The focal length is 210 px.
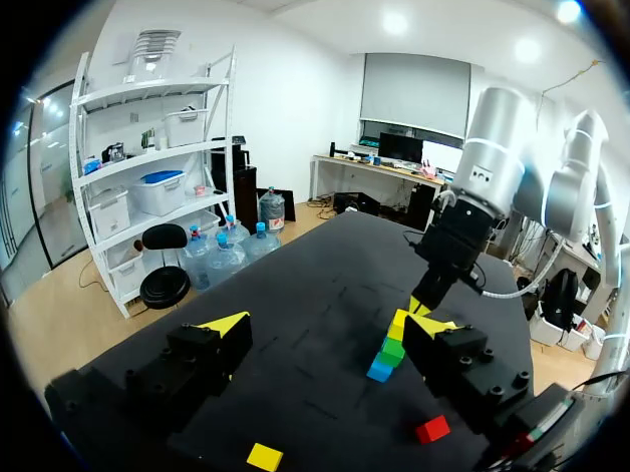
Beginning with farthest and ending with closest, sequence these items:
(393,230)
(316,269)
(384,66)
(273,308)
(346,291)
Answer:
(384,66)
(393,230)
(316,269)
(346,291)
(273,308)

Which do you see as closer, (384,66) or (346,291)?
(346,291)

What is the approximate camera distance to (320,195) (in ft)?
10.46

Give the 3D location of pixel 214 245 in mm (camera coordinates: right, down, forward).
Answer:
(-640, 55, 1232)

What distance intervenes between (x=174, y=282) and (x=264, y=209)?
131.9cm

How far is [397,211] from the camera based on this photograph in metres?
2.94

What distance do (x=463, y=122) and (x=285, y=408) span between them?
312.6 cm

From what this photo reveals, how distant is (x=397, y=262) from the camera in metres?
0.52

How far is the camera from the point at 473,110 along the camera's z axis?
176.3 cm

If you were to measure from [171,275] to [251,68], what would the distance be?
1967 mm

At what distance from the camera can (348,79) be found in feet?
8.15

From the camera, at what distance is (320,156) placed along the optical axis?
2634 millimetres

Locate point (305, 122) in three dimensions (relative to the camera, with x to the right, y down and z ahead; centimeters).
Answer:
(-13.3, -140.9, 236.1)

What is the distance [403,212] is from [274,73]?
99.65 inches

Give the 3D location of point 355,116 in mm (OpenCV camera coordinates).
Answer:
(604, -1849, 2849)

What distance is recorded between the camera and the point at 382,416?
0.19 meters

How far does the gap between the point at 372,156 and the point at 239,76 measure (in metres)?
1.82

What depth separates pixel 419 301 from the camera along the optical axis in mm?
275

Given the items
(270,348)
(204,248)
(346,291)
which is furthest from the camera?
(204,248)

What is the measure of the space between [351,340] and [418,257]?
0.35 meters

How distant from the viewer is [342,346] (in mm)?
300

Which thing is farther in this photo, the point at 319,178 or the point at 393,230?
the point at 319,178

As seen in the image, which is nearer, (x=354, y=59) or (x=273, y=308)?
(x=273, y=308)
